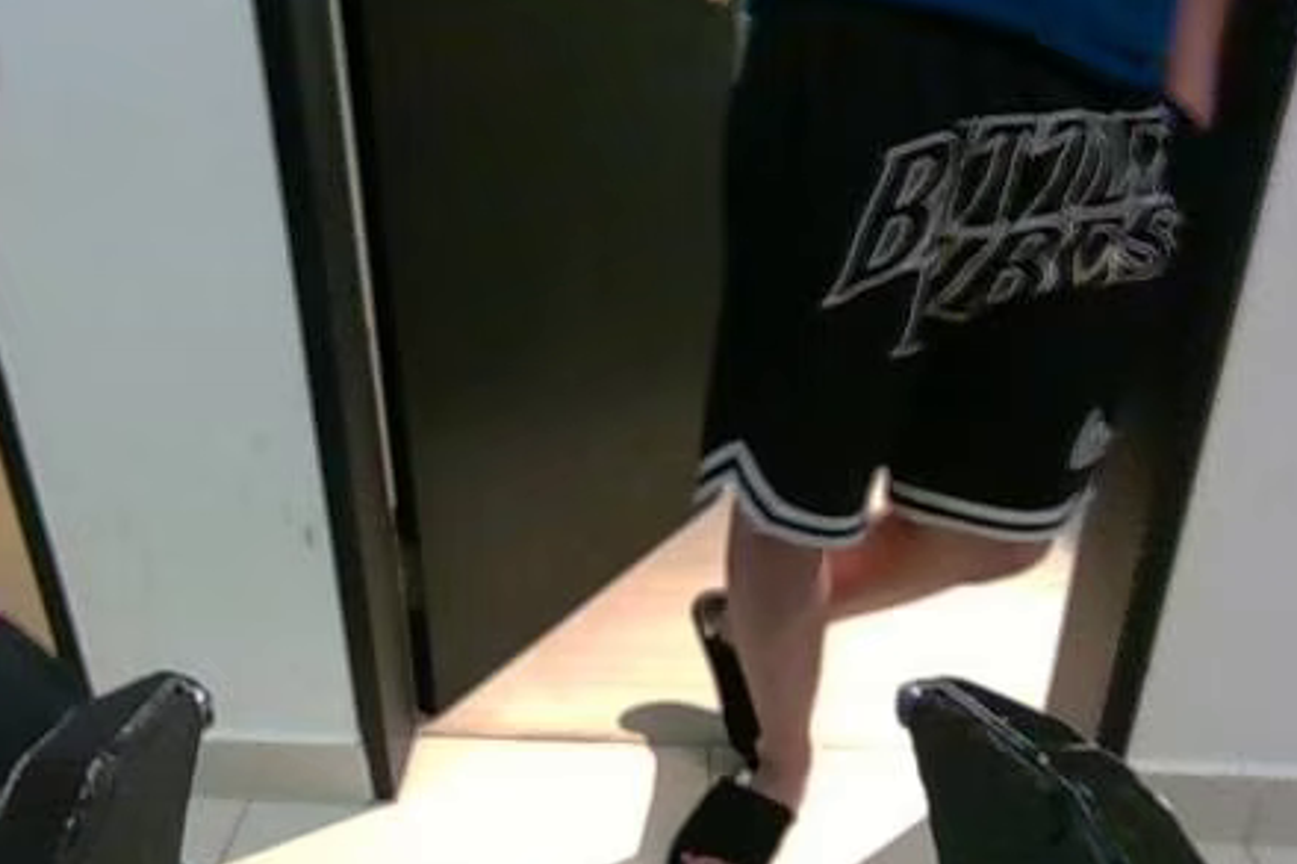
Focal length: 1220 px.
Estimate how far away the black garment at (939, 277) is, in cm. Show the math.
True size ≈ 35.2 cm
Opposite edges: (730, 262), (1162, 295)
Size in pixels = √((1162 − 730)² + (295 − 262)²) = 433 px
Depth = focal length × true size / size in pixels = 1220 × 35.2 / 433 = 99.2 cm
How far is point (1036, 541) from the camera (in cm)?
105.1
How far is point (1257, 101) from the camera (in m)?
0.95
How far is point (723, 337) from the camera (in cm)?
101.2
